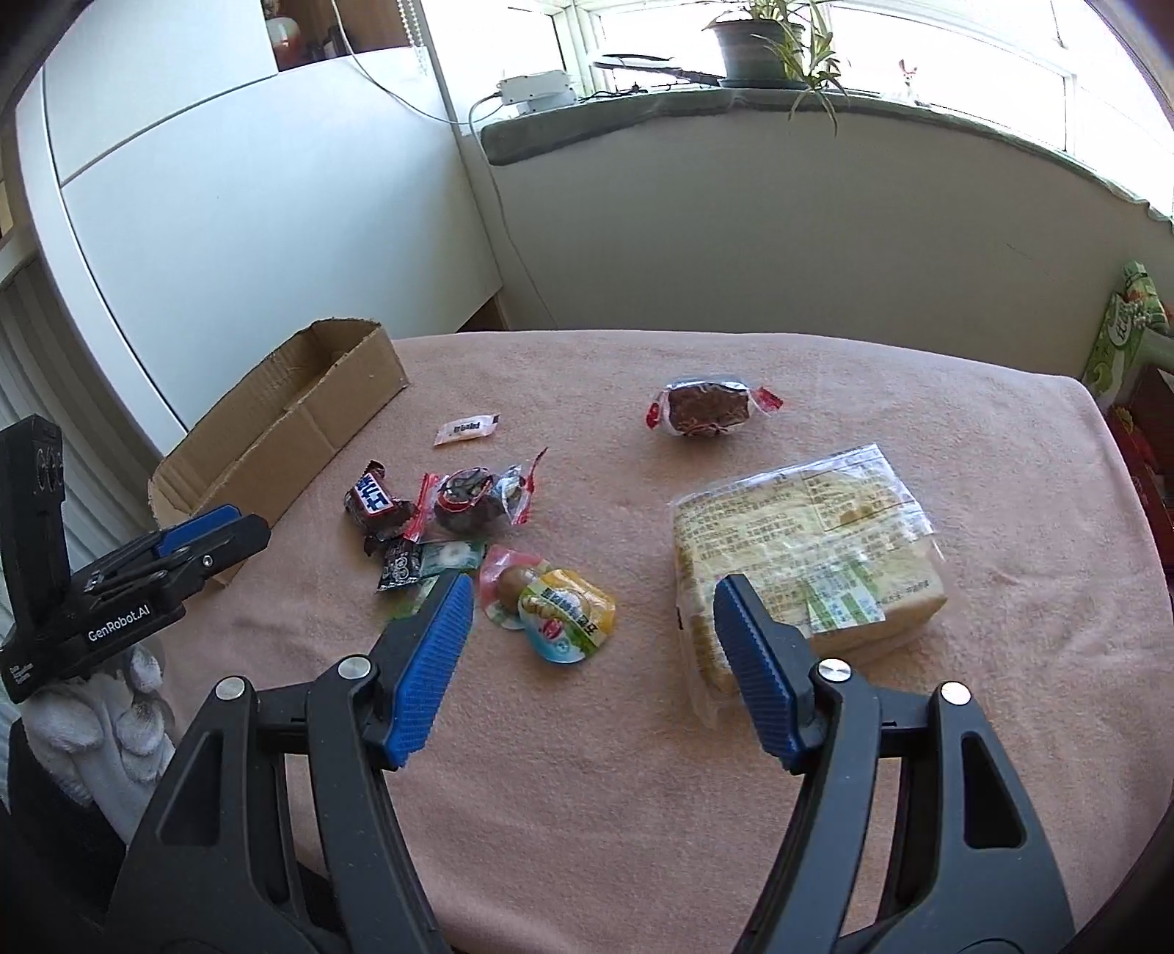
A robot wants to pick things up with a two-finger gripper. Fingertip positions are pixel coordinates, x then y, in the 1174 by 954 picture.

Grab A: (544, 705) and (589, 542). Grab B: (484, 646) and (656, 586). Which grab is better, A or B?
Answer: A

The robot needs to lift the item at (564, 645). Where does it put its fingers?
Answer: [[561, 703], [563, 547]]

